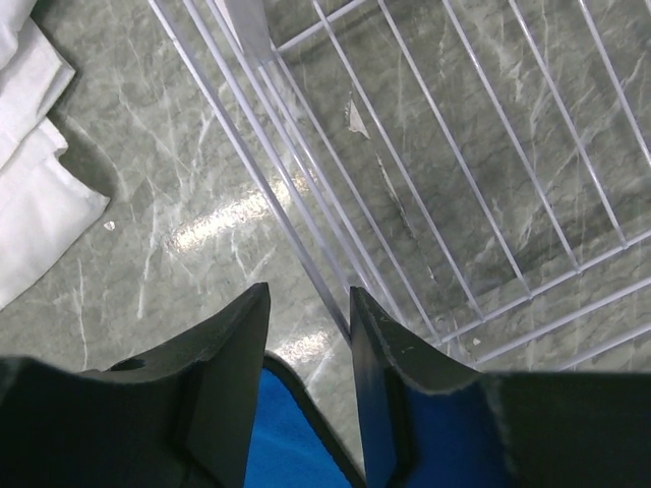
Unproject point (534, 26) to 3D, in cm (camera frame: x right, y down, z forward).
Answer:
(12.2, -12.7, 22.8)

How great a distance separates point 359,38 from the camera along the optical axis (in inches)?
9.29

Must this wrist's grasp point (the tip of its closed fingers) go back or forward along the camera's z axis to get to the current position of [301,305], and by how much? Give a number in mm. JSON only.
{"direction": "forward", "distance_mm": 117}

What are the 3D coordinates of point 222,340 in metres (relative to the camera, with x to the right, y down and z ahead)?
(-0.023, 0.021, 0.089)

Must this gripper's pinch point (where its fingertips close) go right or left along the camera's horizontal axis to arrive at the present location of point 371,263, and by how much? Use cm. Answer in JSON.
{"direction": "right", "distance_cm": 3.7}

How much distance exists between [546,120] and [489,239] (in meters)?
0.08

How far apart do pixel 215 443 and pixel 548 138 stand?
0.809ft

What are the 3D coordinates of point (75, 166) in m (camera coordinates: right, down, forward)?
(-0.165, -0.053, 0.261)

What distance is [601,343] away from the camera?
0.838 ft

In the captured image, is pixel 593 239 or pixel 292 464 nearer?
pixel 593 239

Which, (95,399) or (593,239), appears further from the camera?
(593,239)

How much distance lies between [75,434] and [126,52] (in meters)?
0.27

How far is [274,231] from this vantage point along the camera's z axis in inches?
10.21

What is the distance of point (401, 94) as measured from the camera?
240mm

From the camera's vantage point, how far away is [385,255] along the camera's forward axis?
25.6 centimetres

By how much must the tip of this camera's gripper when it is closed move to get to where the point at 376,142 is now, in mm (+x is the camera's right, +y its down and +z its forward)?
(38, -82, 96)

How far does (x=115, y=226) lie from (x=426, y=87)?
219 millimetres

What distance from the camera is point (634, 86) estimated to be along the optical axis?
9.04 inches

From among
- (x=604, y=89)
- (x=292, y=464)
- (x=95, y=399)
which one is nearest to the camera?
(x=95, y=399)

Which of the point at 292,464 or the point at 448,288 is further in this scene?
the point at 292,464

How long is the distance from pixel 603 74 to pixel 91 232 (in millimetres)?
336

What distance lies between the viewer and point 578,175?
0.786ft

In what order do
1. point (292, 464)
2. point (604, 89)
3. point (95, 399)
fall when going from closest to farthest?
point (95, 399) → point (604, 89) → point (292, 464)

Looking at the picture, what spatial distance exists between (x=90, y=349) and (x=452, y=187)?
27.3 centimetres

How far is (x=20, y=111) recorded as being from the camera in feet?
0.80

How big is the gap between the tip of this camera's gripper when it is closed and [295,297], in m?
0.12

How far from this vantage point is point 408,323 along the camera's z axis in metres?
0.26
